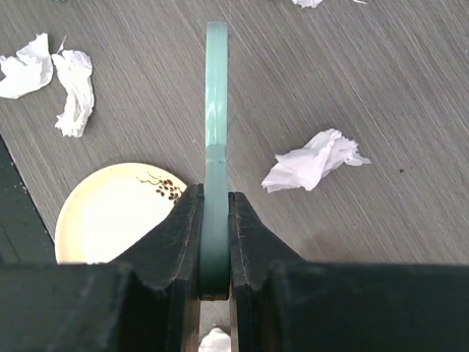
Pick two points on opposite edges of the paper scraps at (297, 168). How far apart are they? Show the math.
Physical size ≈ 9.4 cm
Opposite edges: (263, 185), (356, 142)
Apparent size = √((356 - 263)² + (185 - 142)²) = 102 px
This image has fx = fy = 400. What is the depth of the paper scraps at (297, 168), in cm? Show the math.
Depth = focal length · physical size / apparent size = 400 · 9.4 / 102 = 36.9 cm
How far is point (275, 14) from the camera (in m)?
0.382
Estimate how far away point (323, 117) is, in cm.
37.4
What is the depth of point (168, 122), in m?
0.389
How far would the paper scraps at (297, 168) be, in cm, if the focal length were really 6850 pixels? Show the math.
Depth = focal length · physical size / apparent size = 6850 · 9.4 / 102 = 631.3 cm
